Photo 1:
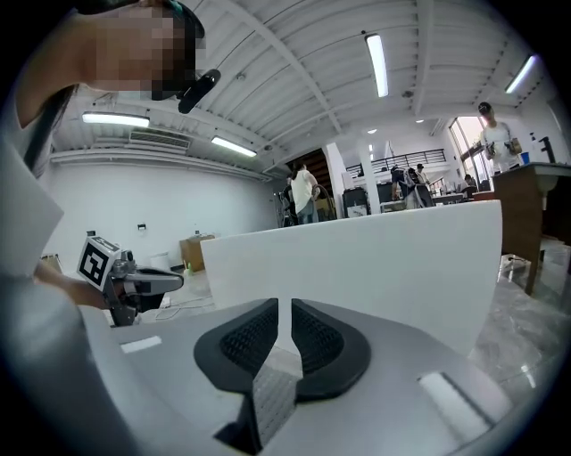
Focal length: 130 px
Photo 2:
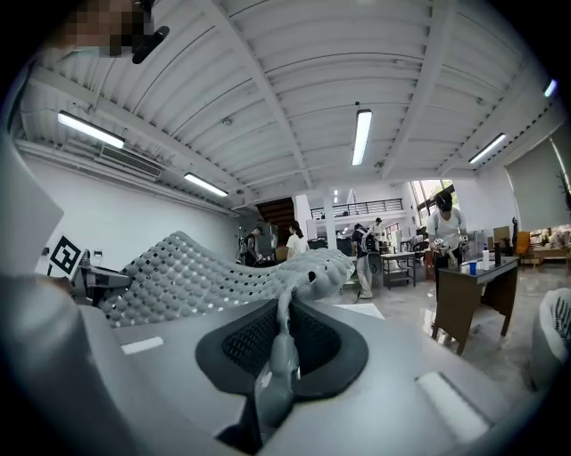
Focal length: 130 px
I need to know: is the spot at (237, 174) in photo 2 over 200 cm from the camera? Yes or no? yes
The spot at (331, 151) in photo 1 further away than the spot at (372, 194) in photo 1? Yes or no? yes
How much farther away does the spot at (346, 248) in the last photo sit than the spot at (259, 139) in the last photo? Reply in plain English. I'd say 124 cm.
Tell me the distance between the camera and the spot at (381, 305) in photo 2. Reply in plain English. The camera is 188 cm from the spot at (381, 305) in photo 2.
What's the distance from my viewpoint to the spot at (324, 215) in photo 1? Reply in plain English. Roughly 303 cm.
